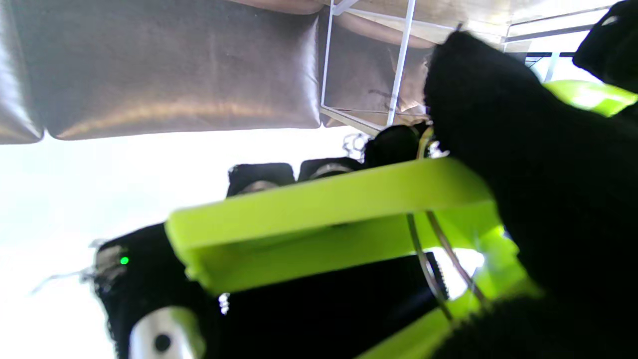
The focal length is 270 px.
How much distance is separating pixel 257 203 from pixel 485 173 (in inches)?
2.22

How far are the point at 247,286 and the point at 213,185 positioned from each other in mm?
355

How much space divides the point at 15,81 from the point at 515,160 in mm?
410

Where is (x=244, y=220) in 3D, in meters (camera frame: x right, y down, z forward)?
(-0.018, 0.010, 0.067)

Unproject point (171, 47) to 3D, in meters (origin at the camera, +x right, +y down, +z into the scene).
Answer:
(-0.191, -0.170, 0.350)

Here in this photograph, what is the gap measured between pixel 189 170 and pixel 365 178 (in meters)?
0.38

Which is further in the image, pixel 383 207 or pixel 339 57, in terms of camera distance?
pixel 339 57

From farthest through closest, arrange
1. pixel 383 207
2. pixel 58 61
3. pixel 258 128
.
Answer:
1. pixel 258 128
2. pixel 58 61
3. pixel 383 207

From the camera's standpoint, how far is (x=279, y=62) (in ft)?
1.51

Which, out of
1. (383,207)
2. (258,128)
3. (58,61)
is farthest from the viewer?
(258,128)

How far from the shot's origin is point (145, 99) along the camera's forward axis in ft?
1.11

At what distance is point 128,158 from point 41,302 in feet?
0.62

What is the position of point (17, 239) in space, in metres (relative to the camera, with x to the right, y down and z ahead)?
(-0.321, 0.065, 0.284)

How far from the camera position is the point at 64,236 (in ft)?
1.01

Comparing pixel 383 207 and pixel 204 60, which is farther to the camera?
pixel 204 60

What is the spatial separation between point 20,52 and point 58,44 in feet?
0.11

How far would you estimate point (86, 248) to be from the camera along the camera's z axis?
325 millimetres

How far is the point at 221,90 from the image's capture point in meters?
0.40

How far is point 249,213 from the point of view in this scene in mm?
68

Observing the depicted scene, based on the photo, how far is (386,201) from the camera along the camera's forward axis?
0.07 meters

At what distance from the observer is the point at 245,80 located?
1.395 feet

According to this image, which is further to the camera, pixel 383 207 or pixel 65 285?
pixel 65 285

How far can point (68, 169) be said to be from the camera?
301 millimetres
